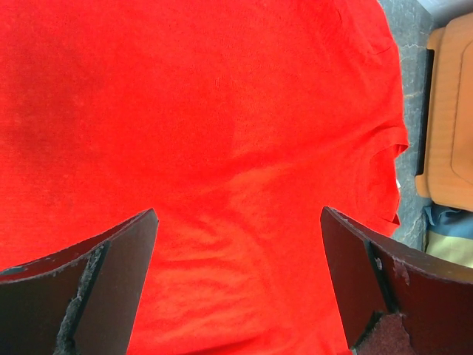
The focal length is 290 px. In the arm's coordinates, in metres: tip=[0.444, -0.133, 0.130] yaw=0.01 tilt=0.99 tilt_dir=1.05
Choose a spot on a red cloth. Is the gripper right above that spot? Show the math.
Red cloth: pixel (235, 117)
Spot straight below the gripper: (154, 192)
Error right in the image ≈ 0.082 m
Error up in the image ≈ 0.067 m
Image right, in the arm's axes = (cos(yaw), sin(yaw)) = (cos(0.01), sin(0.01)) = (1.000, 0.010)
Image up, in the arm's axes = (-sin(yaw), cos(yaw)) = (-0.010, 1.000)
Move = error right × image right + error up × image up = 0.082 × (1.000, 0.010) + 0.067 × (-0.010, 1.000) = (0.081, 0.068) m
Goal = tip + move = (0.444, -0.133) + (0.081, 0.068) = (0.525, -0.065) m
Length of the move = √(0.081² + 0.068²) = 0.106 m
Lined up (within 0.02 m)? 0.106 ≥ 0.02, so no
